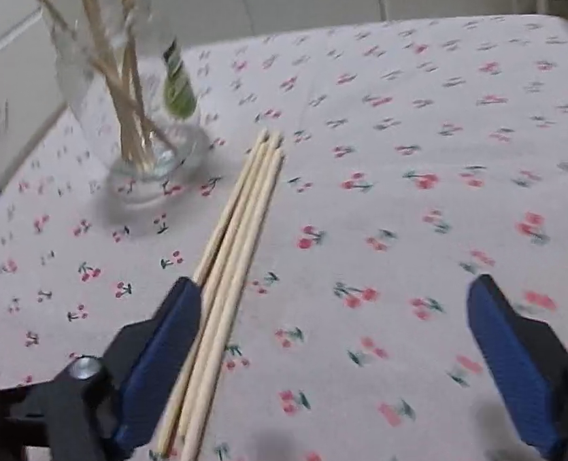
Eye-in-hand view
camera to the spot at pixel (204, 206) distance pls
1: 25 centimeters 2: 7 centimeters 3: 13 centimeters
1
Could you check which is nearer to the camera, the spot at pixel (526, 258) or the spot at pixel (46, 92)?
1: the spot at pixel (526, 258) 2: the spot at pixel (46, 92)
1
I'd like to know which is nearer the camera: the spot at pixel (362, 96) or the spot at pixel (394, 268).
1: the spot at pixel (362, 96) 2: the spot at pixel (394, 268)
2
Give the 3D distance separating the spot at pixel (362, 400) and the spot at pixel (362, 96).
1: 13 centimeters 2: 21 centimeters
2
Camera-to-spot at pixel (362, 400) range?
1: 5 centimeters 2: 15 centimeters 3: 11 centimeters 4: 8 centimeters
2
